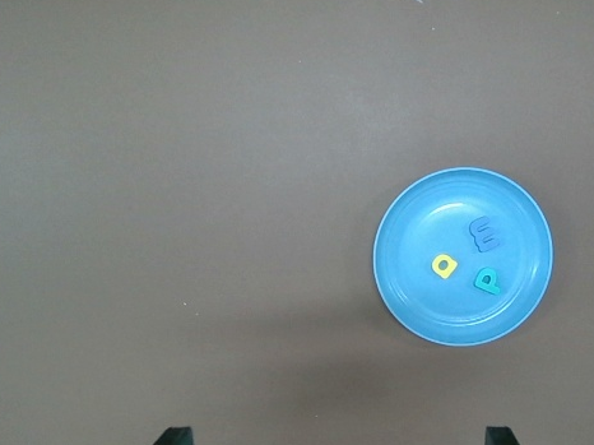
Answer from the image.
If I'm looking through this camera, how far away is the blue plate at (x=463, y=245) (millimeters)? Answer: 558
300 mm of clearance, enough for the blue plate at (x=463, y=245)? Answer: yes
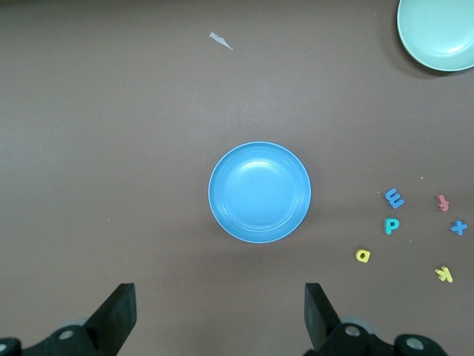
If I'm looking through this camera, how far away is the blue plate at (x=259, y=183) (millimeters)? Answer: 570
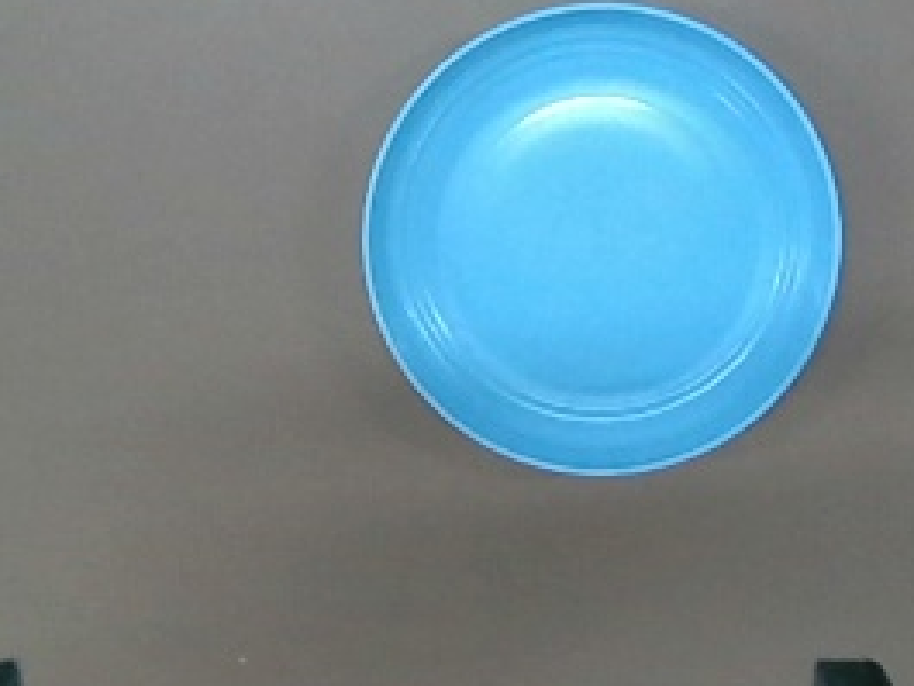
If I'm looking through this camera, how far away is the blue plate at (x=601, y=198) (millimeters)? Answer: 570
